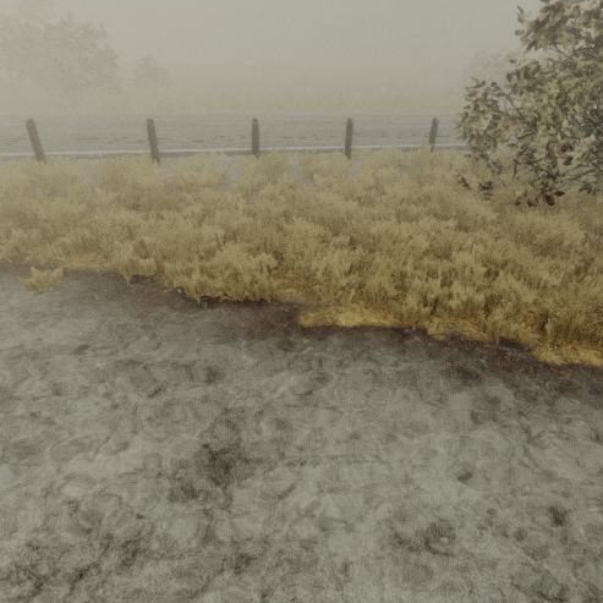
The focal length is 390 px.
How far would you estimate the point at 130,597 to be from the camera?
2.53m

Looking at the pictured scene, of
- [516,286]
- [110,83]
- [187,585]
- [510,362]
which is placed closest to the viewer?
[187,585]

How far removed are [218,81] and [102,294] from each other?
96.0 feet

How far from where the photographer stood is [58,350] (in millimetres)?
4304

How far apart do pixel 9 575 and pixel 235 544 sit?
144cm

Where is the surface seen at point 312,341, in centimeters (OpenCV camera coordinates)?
(13, 45, 448)

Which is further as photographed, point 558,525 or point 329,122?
point 329,122

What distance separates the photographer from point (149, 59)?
2432 cm

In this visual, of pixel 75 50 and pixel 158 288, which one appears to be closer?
pixel 158 288

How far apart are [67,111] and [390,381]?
18.6 m

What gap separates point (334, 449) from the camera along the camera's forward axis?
3389 millimetres

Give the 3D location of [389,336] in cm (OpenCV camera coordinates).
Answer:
(102, 40, 456)

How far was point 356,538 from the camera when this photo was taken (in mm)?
2822

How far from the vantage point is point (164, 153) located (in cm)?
1032

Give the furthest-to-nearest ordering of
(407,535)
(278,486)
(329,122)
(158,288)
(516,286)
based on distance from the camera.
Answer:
(329,122) > (158,288) > (516,286) > (278,486) > (407,535)

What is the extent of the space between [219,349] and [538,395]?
10.8 feet

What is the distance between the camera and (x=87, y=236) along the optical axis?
570cm

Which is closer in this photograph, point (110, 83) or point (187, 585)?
point (187, 585)

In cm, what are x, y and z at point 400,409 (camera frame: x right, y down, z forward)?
(94, 101, 375)

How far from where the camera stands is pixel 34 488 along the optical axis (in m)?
3.08

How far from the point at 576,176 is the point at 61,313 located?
29.7 feet

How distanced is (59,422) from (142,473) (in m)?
1.02

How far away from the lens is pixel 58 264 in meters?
5.74
